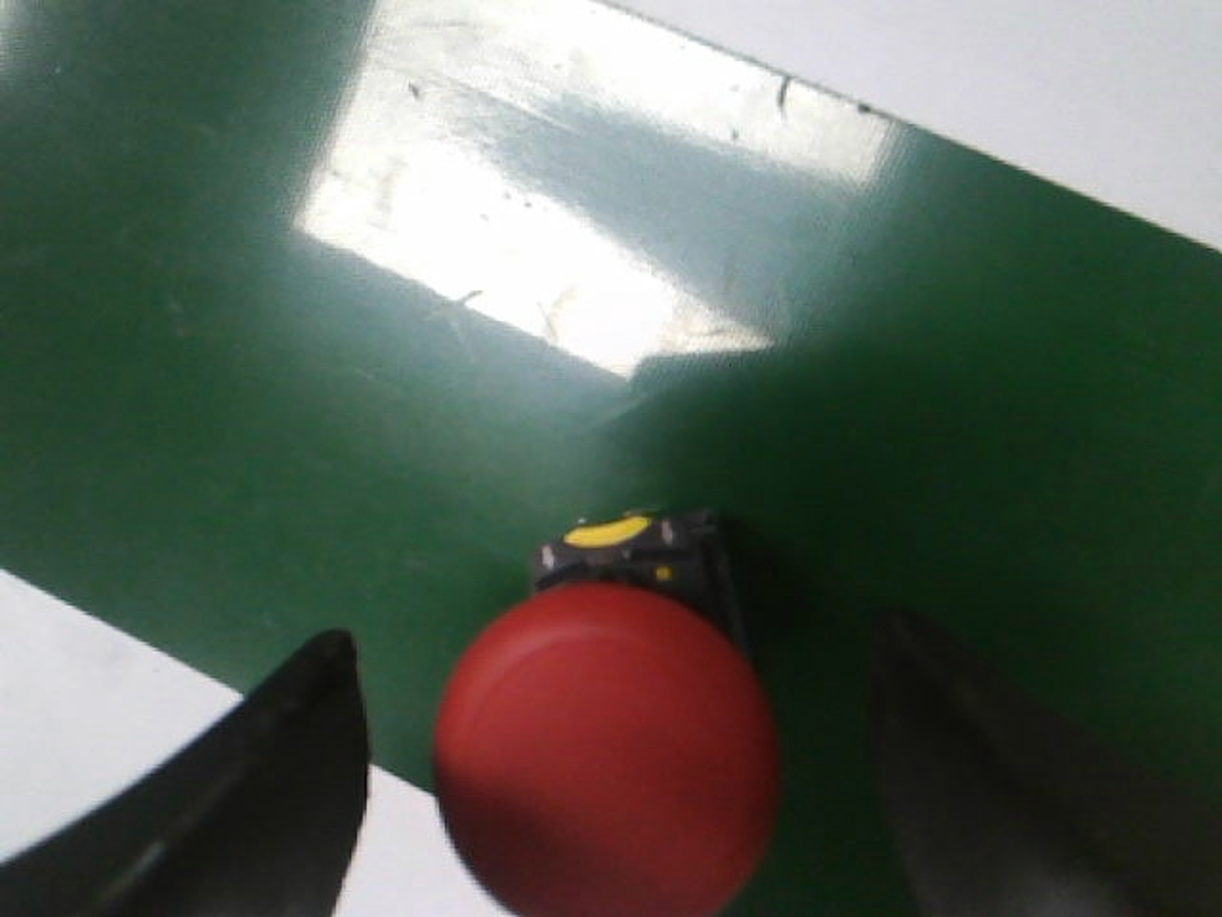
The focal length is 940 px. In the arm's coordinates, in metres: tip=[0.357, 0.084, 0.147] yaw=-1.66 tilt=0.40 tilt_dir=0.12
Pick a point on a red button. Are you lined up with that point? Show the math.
Red button: at (606, 749)
Spot straight below the gripper: (629, 694)
Error right in the image ≈ -0.002 m
Error up in the image ≈ -0.003 m
Image right, in the arm's axes = (cos(yaw), sin(yaw)) = (cos(-1.66), sin(-1.66)) = (-0.089, -0.996)
Image up, in the arm's axes = (-sin(yaw), cos(yaw)) = (0.996, -0.089)
Move = error right · image right + error up · image up = -0.002 · (-0.089, -0.996) + (-0.003) · (0.996, -0.089) = (-0.003, 0.002) m
Goal = tip + move = (0.357, 0.084) + (-0.003, 0.002) = (0.354, 0.086) m
Length of the move = √((-0.003)² + 0.002²) = 0.004 m
Lined up (within 0.02 m)? 0.004 < 0.02, so yes
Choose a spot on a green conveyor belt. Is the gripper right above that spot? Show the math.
Green conveyor belt: at (289, 381)
Spot straight below the gripper: (629, 694)
Error right in the image ≈ -0.071 m
Error up in the image ≈ 0.047 m
Image right, in the arm's axes = (cos(yaw), sin(yaw)) = (cos(-1.66), sin(-1.66)) = (-0.089, -0.996)
Image up, in the arm's axes = (-sin(yaw), cos(yaw)) = (0.996, -0.089)
Move = error right · image right + error up · image up = -0.071 · (-0.089, -0.996) + 0.047 · (0.996, -0.089) = (0.053, 0.067) m
Goal = tip + move = (0.357, 0.084) + (0.053, 0.067) = (0.410, 0.151) m
Length of the move = √(0.053² + 0.067²) = 0.085 m
Lined up (within 0.02 m)? 0.085 ≥ 0.02, so no
